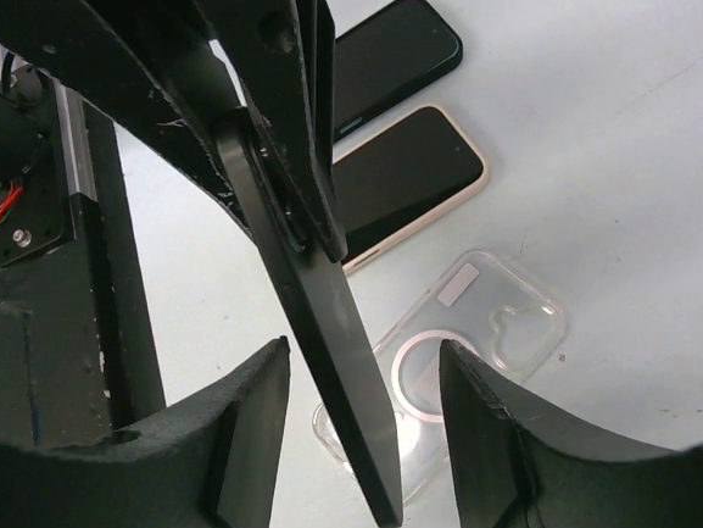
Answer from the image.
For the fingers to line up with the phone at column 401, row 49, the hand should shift 1.0 inches right.
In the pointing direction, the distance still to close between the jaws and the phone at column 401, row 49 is 10.8 inches.
